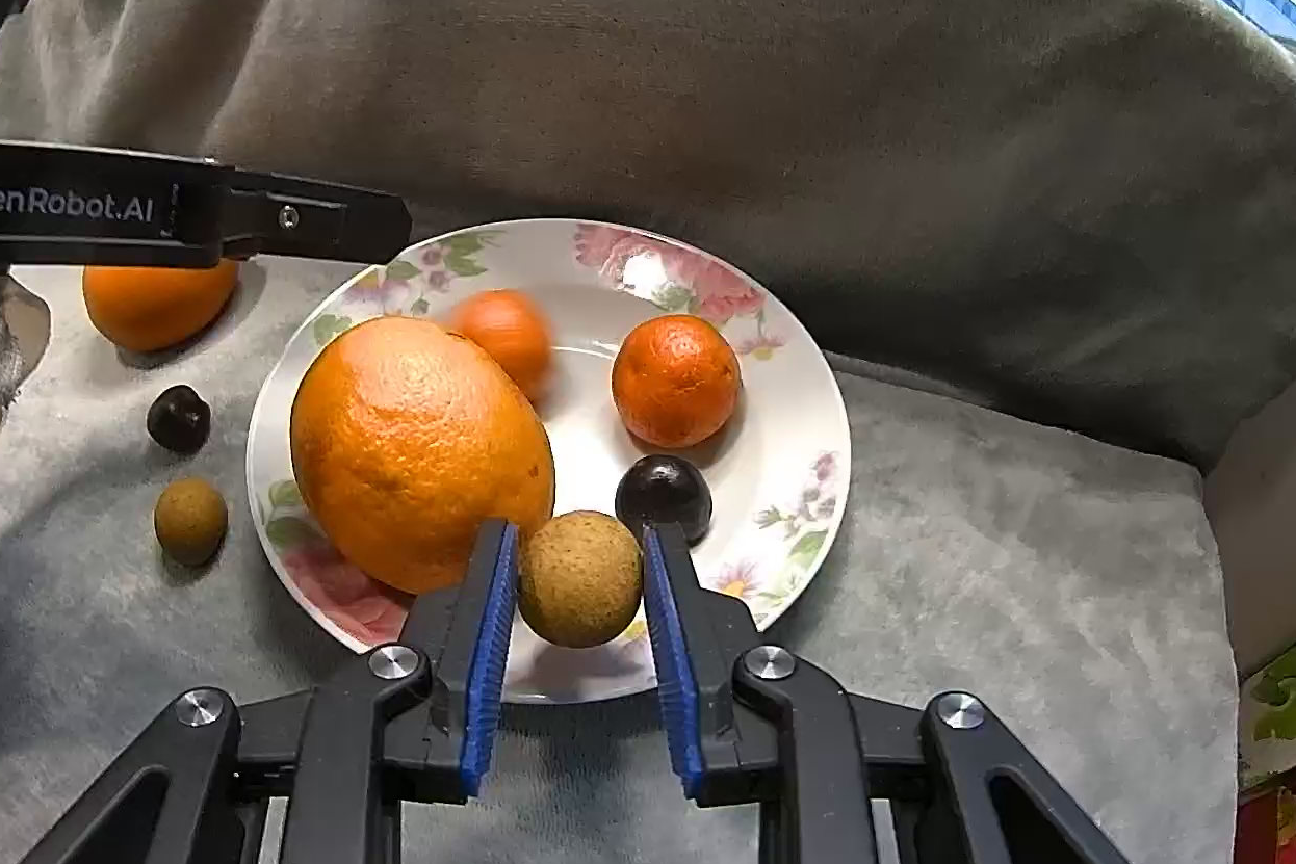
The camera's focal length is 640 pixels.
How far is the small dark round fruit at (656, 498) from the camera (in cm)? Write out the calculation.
Real size ≈ 2.7 cm
Edges: (616, 490), (711, 509)
Apparent size = sqrt((711 - 616)^2 + (509 - 490)^2) = 97 px
Distance from the camera = focal length * real size / apparent size = 640 * 2.7 / 97 = 17.8 cm
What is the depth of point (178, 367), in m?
0.228
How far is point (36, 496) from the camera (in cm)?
18.0
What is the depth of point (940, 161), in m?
0.177
